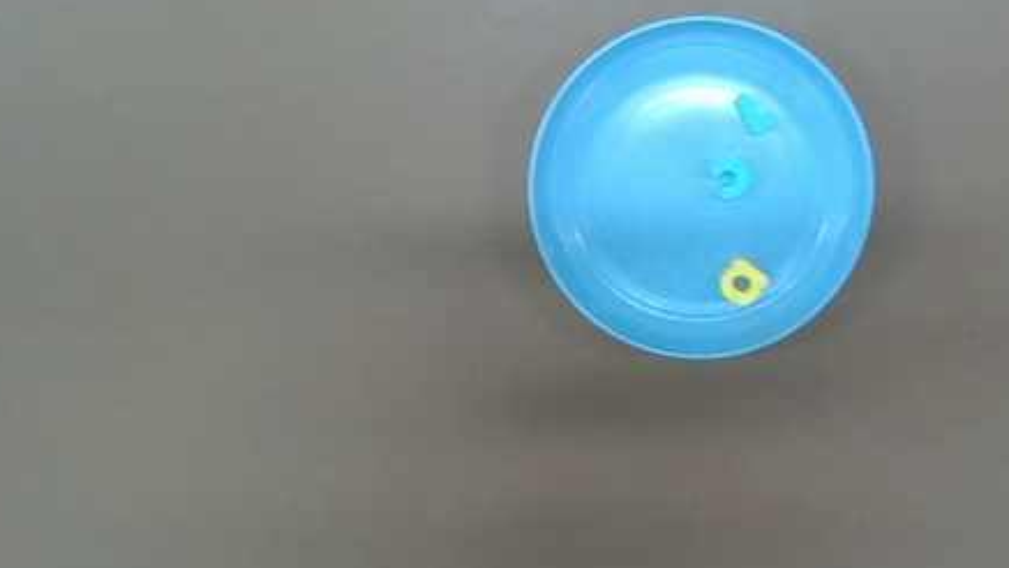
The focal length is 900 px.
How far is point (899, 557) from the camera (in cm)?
60.1
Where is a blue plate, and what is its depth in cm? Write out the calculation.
Pixel: (631, 229)
Opposite edges: (527, 188), (873, 188)
Size in pixels = 873 - 527 = 346 px
Real size ~ 19.9 cm
Depth = focal length * real size / size in pixels = 900 * 19.9 / 346 = 51.8 cm
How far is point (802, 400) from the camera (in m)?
0.573
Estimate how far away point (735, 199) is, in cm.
53.4
